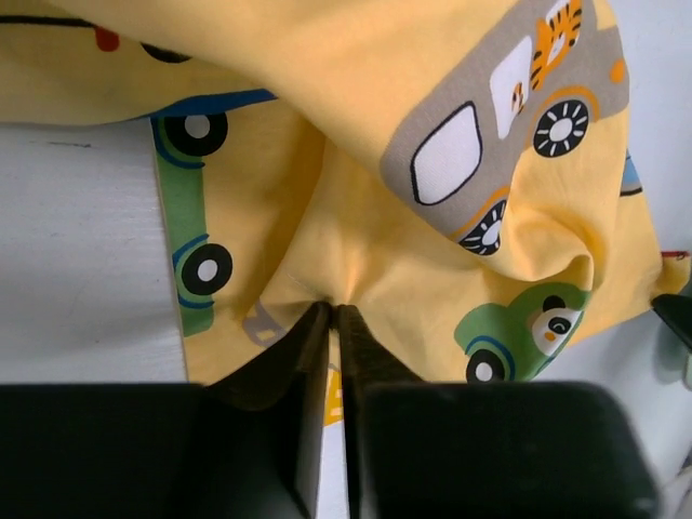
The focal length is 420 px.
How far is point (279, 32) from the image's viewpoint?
0.224ft

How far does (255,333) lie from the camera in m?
0.153

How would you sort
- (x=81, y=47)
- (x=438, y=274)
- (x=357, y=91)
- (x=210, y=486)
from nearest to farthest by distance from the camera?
(x=210, y=486) → (x=357, y=91) → (x=81, y=47) → (x=438, y=274)

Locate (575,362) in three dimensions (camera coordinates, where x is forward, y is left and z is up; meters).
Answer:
(0.311, -0.168, -0.072)

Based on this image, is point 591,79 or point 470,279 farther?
point 470,279

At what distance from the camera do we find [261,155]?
134 mm

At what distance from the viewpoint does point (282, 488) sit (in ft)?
0.218

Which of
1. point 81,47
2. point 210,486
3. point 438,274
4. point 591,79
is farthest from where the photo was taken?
point 438,274

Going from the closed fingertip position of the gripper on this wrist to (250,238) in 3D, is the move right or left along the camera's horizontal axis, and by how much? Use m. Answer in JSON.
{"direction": "left", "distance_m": 0.027}

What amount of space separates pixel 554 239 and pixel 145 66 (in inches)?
5.23

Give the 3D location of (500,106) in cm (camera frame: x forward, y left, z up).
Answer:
(8.7, -3.1, 3.3)

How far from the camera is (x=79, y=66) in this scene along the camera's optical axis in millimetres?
98

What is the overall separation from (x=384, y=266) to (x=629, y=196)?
183mm

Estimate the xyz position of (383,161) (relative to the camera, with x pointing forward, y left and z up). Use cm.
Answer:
(7.9, -0.6, 1.9)

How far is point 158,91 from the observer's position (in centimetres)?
10.6

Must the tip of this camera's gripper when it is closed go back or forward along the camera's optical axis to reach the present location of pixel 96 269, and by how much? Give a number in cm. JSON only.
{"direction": "back", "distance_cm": 2.6}

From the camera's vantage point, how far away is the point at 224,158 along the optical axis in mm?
129

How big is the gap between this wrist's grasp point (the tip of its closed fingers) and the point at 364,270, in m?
0.019

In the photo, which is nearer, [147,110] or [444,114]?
[444,114]

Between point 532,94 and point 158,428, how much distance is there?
0.106 meters

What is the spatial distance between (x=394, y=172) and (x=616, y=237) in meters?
0.234

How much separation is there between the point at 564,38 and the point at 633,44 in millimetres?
156

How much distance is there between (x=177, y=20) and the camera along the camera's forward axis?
6.6 cm

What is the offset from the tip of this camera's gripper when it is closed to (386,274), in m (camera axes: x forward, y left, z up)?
(0.006, -0.020, 0.013)

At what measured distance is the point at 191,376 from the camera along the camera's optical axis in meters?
0.152

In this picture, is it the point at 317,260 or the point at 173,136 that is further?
the point at 317,260

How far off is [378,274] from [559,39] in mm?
88
